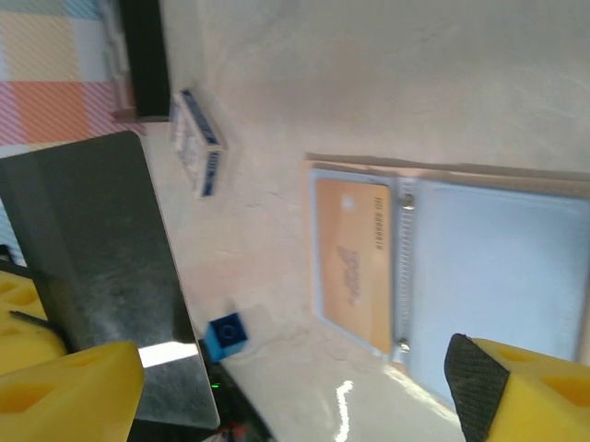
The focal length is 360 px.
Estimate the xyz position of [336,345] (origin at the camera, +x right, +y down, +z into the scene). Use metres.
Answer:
(0.030, 0.080, 0.234)

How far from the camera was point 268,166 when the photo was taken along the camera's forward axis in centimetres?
26.4

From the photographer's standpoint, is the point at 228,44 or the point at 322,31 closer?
the point at 322,31

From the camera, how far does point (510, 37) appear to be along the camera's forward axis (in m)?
0.116

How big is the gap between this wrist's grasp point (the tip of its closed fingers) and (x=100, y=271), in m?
0.057

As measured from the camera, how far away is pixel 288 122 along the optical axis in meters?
0.231

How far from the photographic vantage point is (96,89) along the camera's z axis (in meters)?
0.561

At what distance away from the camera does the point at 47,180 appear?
0.093m

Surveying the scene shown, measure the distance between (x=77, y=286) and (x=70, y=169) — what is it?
3.3cm

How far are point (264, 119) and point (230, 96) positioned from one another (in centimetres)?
5.7

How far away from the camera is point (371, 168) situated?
0.179m

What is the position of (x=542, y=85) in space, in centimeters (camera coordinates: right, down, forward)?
(7.8, -4.2, 11.1)

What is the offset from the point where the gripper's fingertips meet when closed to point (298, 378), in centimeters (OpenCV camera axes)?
(0.5, 9.0, 19.7)

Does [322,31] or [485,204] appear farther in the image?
[322,31]

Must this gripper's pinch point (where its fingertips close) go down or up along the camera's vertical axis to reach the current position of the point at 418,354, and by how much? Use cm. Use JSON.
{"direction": "down", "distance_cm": 2.7}

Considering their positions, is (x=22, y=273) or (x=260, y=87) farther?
(x=260, y=87)

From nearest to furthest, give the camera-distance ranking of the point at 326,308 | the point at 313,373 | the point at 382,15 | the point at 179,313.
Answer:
the point at 179,313 < the point at 382,15 < the point at 326,308 < the point at 313,373

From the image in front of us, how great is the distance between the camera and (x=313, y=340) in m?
0.258

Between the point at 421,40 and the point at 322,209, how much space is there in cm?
10.0

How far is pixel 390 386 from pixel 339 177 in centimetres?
11.8

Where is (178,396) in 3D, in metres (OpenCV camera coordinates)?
(-0.032, 0.049, 0.101)

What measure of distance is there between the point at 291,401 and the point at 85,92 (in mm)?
535

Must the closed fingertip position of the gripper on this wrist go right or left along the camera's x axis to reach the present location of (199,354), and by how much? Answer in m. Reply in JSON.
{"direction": "left", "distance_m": 0.026}

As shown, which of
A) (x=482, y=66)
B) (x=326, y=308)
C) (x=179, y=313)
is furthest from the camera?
(x=326, y=308)

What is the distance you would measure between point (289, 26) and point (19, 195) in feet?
0.565

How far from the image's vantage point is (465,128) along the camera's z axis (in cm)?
13.5

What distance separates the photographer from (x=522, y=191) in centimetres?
12.1
